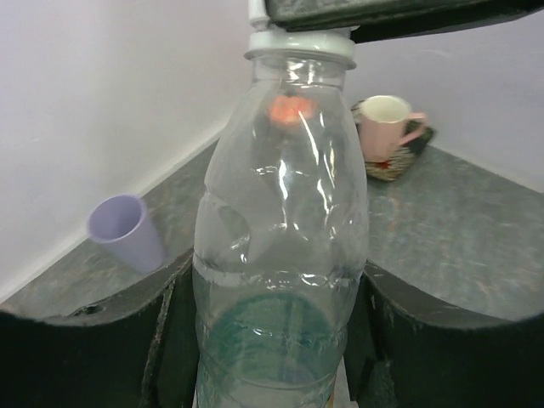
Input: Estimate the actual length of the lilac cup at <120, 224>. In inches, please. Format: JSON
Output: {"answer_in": 5}
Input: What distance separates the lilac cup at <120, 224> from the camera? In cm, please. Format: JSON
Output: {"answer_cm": 54}
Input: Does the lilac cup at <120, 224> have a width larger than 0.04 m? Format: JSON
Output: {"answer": true}
